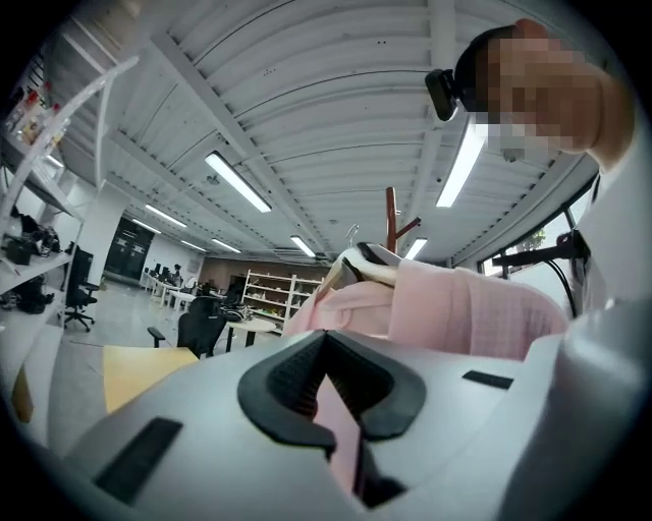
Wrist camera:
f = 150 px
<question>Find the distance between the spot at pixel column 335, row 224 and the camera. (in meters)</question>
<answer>3.262 meters.</answer>
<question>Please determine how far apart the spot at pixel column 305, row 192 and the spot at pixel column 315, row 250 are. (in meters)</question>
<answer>2.078 meters.</answer>
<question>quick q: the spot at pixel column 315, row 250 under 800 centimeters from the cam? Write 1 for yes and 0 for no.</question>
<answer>1</answer>
